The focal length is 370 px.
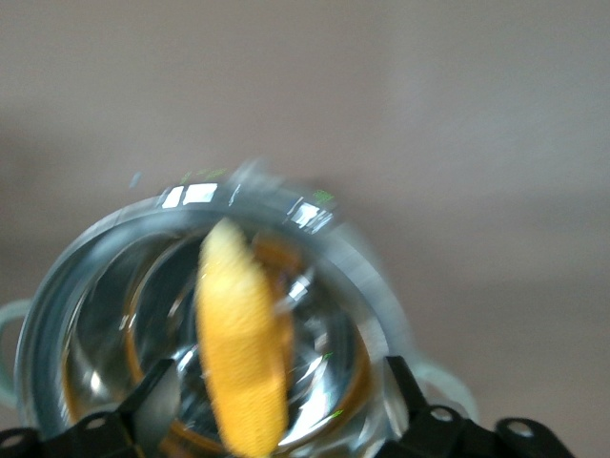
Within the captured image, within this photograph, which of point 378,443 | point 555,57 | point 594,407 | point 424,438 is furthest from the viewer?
point 594,407

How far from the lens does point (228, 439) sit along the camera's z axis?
204mm

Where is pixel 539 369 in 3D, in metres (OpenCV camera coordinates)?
(0.207, 0.124, 0.326)

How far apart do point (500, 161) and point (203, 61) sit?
0.888 ft

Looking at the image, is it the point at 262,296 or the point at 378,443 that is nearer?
the point at 262,296

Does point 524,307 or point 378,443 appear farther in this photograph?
point 524,307

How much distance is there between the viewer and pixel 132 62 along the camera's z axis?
1.075 ft

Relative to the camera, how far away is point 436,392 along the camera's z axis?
333 millimetres

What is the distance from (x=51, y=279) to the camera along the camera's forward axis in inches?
8.97

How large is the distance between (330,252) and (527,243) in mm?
202

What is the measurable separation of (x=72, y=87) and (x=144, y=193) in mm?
116

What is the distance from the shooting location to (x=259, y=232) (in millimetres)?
219

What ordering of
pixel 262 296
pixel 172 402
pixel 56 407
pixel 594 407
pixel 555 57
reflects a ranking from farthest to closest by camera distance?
pixel 594 407 → pixel 555 57 → pixel 56 407 → pixel 262 296 → pixel 172 402

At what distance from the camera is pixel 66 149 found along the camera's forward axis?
34.2 cm

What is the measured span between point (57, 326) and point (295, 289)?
0.159 m

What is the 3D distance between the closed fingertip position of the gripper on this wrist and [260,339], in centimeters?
3.2

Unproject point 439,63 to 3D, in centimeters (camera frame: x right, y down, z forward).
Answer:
(11.1, -13.9, 30.6)

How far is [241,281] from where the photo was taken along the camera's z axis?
0.626 feet

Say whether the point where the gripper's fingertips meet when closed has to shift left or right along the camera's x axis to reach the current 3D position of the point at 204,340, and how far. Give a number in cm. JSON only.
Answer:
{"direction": "left", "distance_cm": 4.4}

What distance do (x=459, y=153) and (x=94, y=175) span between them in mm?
330

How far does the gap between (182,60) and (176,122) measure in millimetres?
54

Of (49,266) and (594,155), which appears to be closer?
(594,155)

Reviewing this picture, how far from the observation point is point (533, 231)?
1.030ft

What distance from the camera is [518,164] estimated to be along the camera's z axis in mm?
309

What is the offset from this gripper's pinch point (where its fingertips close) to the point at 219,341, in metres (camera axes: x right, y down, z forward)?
(-0.035, -0.002, 0.028)

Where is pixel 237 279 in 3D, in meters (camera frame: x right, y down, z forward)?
(-0.036, 0.025, 0.191)

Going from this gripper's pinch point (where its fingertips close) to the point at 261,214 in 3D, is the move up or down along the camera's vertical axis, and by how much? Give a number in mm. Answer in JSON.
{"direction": "up", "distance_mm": 69}
